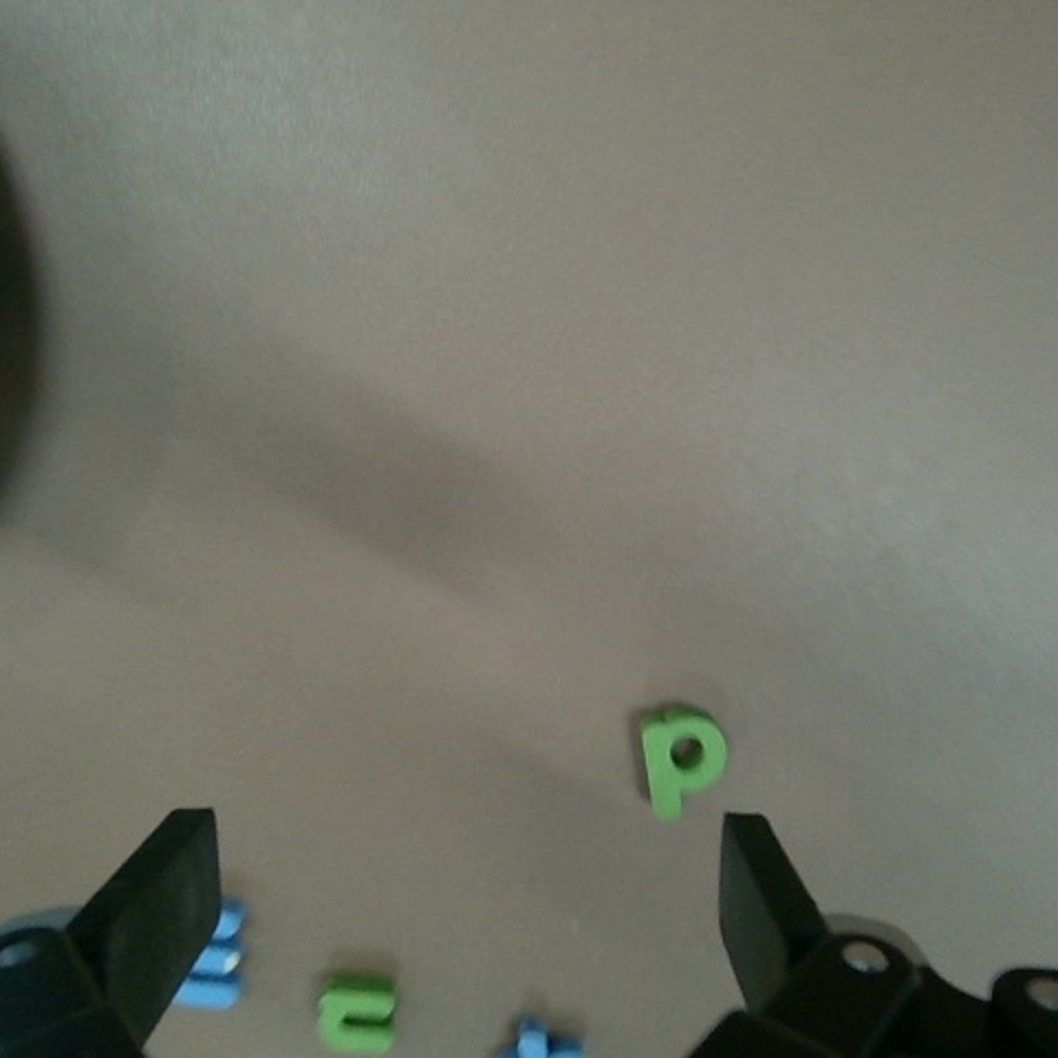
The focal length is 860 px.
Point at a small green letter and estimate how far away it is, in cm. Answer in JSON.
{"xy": [684, 743], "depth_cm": 26.1}
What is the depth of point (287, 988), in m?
0.285
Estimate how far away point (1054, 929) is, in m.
0.279
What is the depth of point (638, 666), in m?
0.257
